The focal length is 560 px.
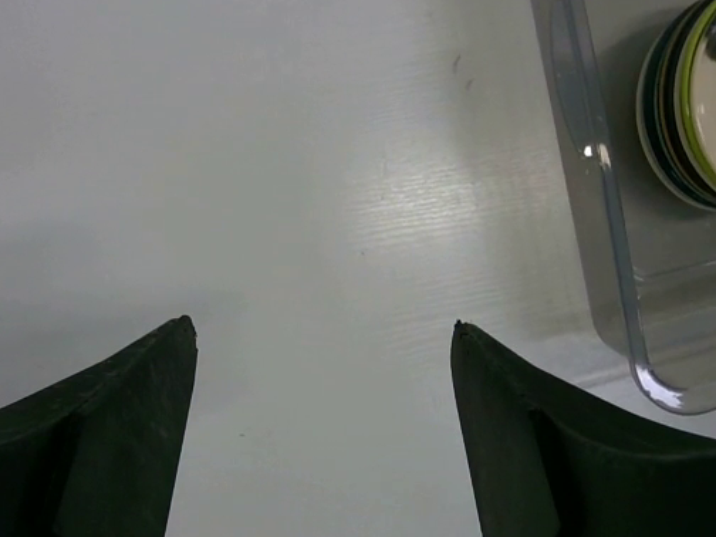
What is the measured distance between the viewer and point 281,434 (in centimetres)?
38.3

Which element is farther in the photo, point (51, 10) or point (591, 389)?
point (591, 389)

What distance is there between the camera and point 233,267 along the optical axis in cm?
36.9

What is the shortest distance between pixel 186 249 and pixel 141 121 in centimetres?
8.6

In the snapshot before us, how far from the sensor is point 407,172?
0.385m

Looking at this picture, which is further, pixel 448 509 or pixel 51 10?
pixel 448 509

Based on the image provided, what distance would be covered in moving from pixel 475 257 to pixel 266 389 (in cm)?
17.3

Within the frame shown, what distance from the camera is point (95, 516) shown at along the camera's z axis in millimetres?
88

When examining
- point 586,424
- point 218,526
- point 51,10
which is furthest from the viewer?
point 218,526

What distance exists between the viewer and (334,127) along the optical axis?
0.374 m

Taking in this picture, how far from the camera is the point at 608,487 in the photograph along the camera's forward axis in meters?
0.062

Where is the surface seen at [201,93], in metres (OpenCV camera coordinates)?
(-0.102, -0.114, 0.358)

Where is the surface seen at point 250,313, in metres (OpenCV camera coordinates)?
(-0.072, 0.030, 0.373)

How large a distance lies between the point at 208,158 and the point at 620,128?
297mm

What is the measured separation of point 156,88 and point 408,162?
0.172 metres

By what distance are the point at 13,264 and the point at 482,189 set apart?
12.36 inches

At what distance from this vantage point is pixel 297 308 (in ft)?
1.242

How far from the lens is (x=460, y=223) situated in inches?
15.52

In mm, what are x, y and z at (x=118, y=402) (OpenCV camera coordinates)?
(-42, 23, 96)

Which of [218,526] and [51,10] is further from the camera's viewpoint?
[218,526]

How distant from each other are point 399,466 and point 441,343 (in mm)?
94

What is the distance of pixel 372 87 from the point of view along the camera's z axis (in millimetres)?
377

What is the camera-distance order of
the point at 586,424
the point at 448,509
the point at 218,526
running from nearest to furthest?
1. the point at 586,424
2. the point at 218,526
3. the point at 448,509
